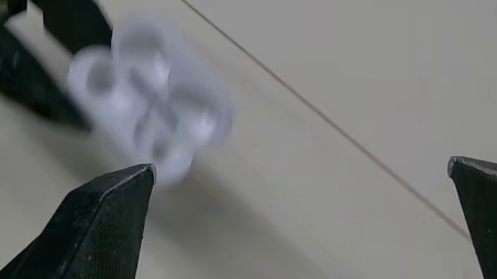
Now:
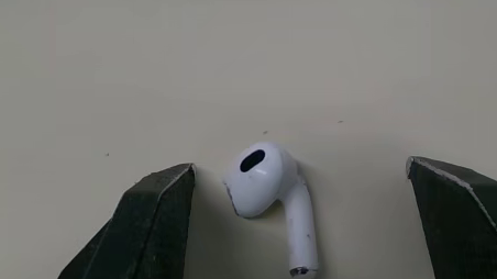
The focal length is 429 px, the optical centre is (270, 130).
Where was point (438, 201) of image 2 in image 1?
on the gripper
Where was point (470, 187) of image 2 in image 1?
on the gripper
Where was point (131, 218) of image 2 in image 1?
on the gripper
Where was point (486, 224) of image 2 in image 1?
on the gripper
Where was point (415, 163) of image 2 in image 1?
on the gripper
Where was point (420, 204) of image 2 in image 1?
on the gripper
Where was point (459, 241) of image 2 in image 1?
on the gripper
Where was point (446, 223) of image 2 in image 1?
on the gripper
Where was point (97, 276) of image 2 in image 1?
on the gripper
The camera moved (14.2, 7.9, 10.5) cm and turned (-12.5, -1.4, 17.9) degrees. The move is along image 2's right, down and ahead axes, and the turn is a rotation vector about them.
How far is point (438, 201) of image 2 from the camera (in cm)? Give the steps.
In image 1: it moves with the camera, so can't triangulate
Depth ≈ 8.4 cm
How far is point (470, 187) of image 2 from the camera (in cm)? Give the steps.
In image 1: it moves with the camera, so can't triangulate
Depth ≈ 7.5 cm
